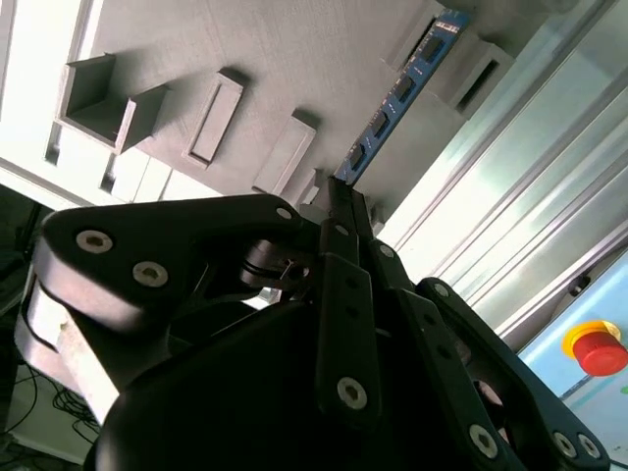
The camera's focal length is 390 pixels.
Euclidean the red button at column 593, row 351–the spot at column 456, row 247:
10.6 cm
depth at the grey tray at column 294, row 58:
21.5 cm
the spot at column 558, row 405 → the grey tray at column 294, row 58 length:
19.8 cm
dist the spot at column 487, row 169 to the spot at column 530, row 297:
11.5 cm
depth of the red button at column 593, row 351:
24.7 cm
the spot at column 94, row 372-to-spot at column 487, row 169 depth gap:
18.0 cm
